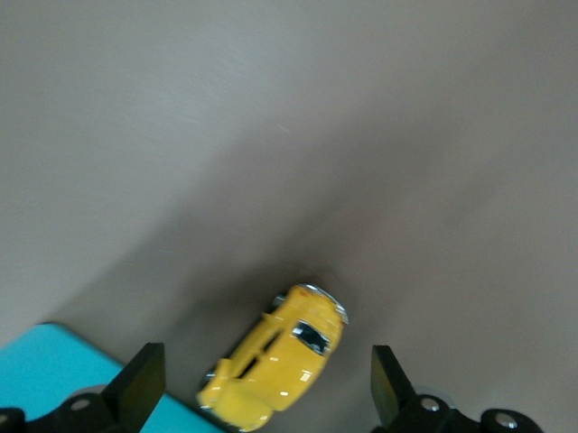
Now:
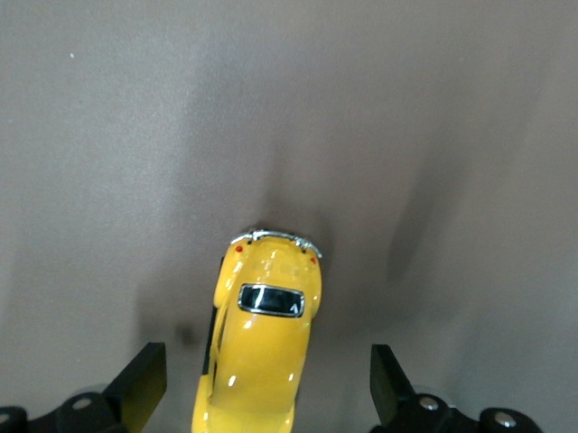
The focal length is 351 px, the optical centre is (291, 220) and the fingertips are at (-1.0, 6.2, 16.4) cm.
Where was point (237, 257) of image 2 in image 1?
[299, 298]
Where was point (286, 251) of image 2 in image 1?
[329, 308]
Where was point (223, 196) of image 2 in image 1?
[302, 244]
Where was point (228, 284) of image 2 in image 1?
[289, 310]
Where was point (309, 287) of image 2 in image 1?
[333, 339]
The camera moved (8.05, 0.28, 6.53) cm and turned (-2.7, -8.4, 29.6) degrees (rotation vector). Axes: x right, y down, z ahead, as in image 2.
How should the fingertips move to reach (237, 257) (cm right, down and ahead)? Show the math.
Match in image 1: (299, 298)
Lens distortion: small
With the camera's turn undone = (299, 298) rotated by (2.7, 8.4, -29.6) degrees = (383, 256)
Parallax in x = 383 − 237 = 146 px
Pixels from centre = 383 − 291 = 92 px
Depth = (focal length × move right − pixels from centre × move ahead) / parallax = (351 × 8.05 − 92 × 6.53) / 146 = (2825.55 − 600.76) / 146 = 2224.79 / 146 = 15.2 cm
Right of the camera = (x − centre x) × depth / focal length = (237 − 291) × 15.2 / 351 = -2.3 cm
Down from the camera = (y − centre y) × depth / focal length = (257 − 220) × 15.2 / 351 = 1.6 cm
Offset = (right, down, depth) − fingertips = (-2.3, 1.6, 15.2) − (-1.0, 6.2, 16.4) = (-1.3, -4.6, -1.2) cm
If I closed now, would that point be between the fingertips? no
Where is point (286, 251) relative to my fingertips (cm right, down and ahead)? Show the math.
Match in image 1: (329, 308)
Lens distortion: small
With the camera's turn undone = (329, 308) rotated by (2.7, 8.4, -29.6) degrees = (415, 250)
Parallax in x = 415 − 286 = 129 px
Pixels from centre = 415 − 291 = 124 px
Depth = (focal length × move right − pixels from centre × move ahead) / parallax = (351 × 8.05 − 124 × 6.53) / 129 = (2825.55 − 809.72) / 129 = 2015.83 / 129 = 15.6 cm
Right of the camera = (x − centre x) × depth / focal length = (286 − 291) × 15.6 / 351 = -0.2 cm
Down from the camera = (y − centre y) × depth / focal length = (251 − 220) × 15.6 / 351 = 1.4 cm
Offset = (right, down, depth) − fingertips = (-0.2, 1.4, 15.6) − (-1.0, 6.2, 16.4) = (0.8, -4.8, -0.8) cm
If I closed now, would that point be between the fingertips? no
